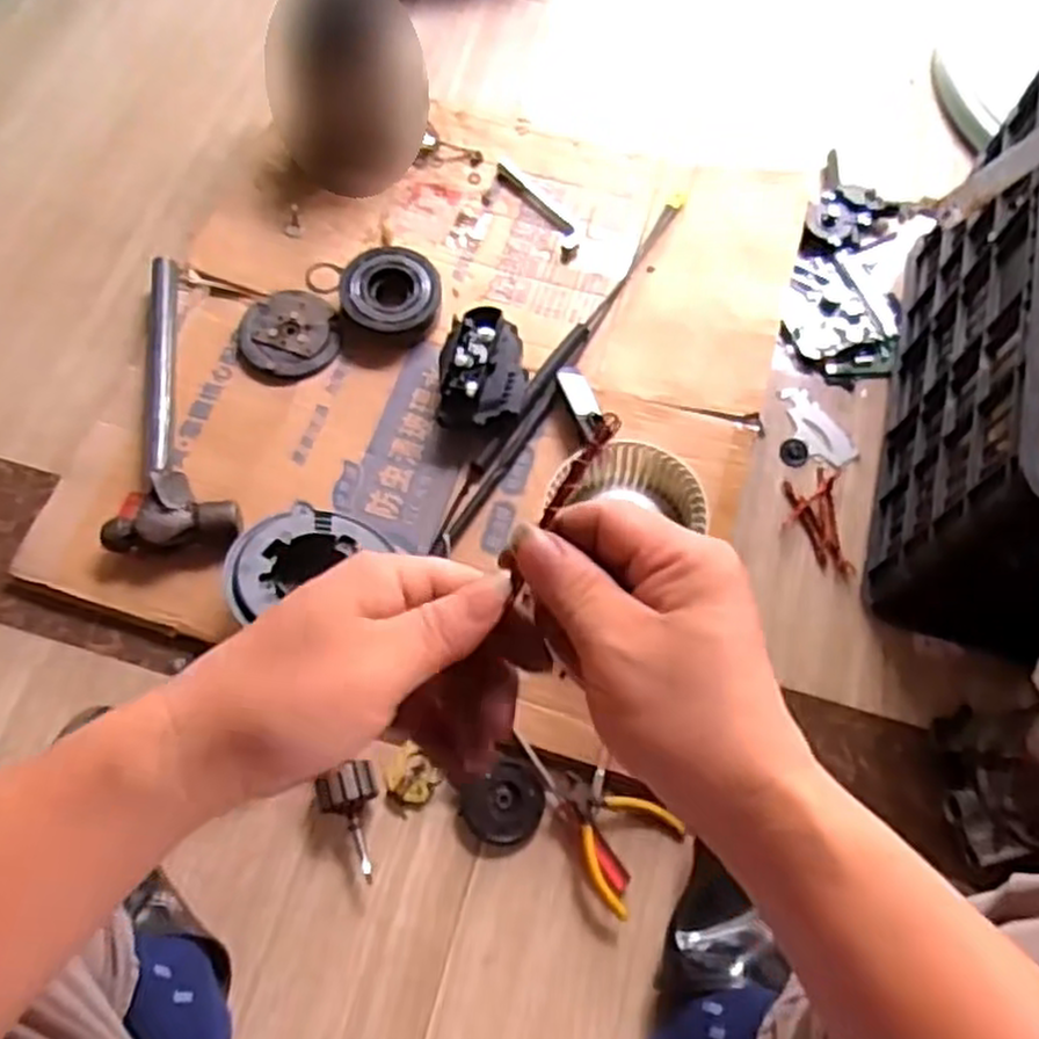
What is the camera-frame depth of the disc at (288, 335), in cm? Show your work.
Opposite edges: (236, 335), (340, 336)
Real size across the line of sight ~ 11.1 cm
Size in pixels = sqrt((340 - 236)**2 + (336 - 335)**2) = 104 px
Focal length ~ 870 px
Distance from the camera = focal length * real size / size in pixels = 870 * 11.1 / 104 = 92.9 cm
